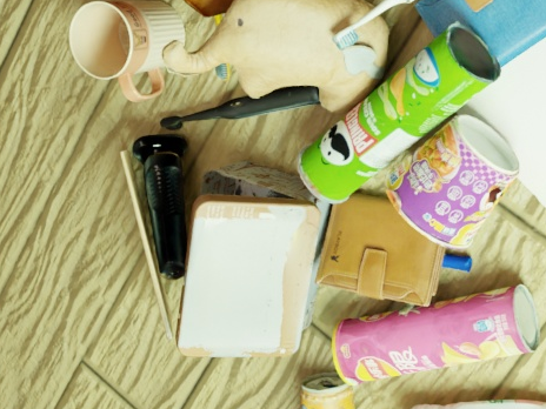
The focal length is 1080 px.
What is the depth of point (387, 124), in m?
1.05
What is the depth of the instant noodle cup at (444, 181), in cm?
106.4
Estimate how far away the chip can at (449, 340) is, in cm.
112.1
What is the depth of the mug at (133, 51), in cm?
119.7
